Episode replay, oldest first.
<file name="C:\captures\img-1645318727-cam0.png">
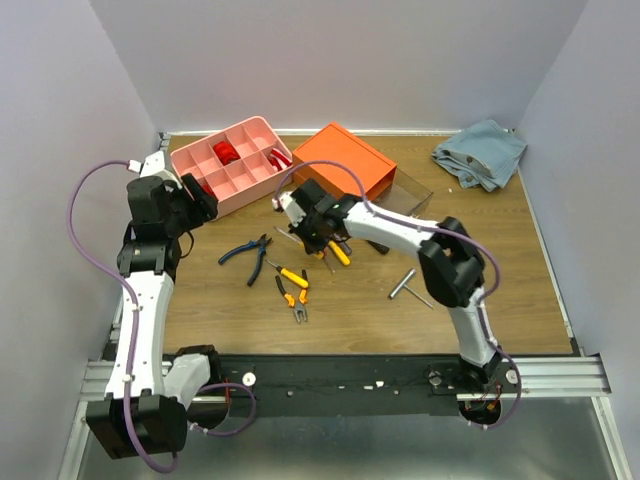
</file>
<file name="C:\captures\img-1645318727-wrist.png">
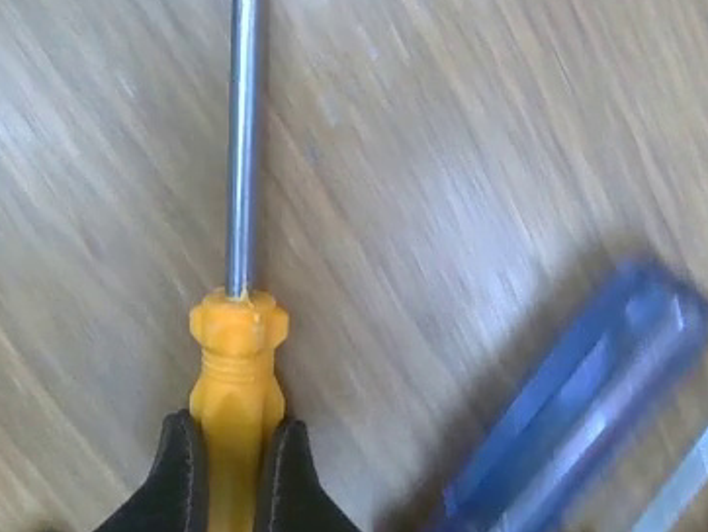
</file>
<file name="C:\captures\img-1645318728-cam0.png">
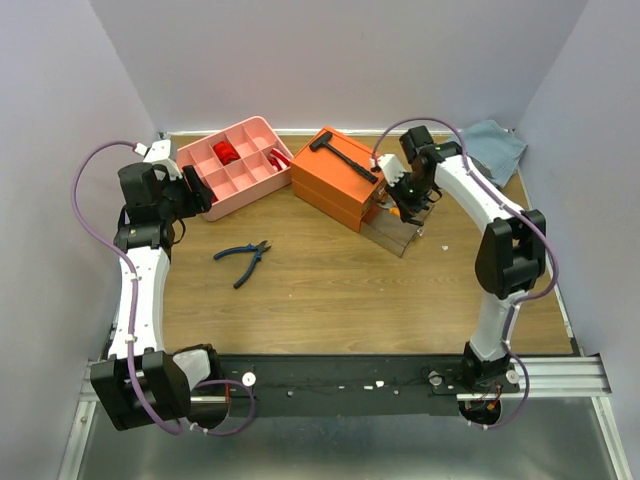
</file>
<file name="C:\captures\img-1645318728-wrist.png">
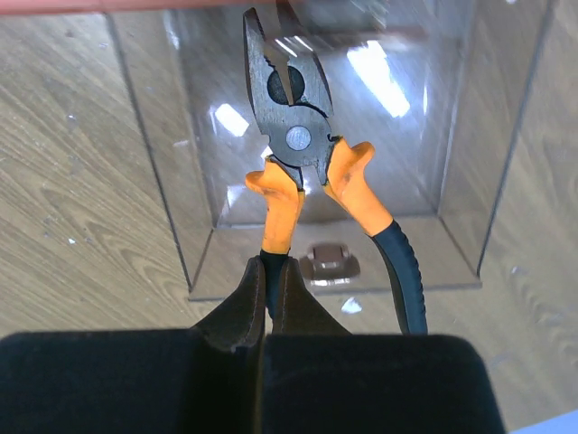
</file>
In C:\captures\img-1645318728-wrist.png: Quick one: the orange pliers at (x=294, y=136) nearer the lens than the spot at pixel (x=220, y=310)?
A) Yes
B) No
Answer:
B
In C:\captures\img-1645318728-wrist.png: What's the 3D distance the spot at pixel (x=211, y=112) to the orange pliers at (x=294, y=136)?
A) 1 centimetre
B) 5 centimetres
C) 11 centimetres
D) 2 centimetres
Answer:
C
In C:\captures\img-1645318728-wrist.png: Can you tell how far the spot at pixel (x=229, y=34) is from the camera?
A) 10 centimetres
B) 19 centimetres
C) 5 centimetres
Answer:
B
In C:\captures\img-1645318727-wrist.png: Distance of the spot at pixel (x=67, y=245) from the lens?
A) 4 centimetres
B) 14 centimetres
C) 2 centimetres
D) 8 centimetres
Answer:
B
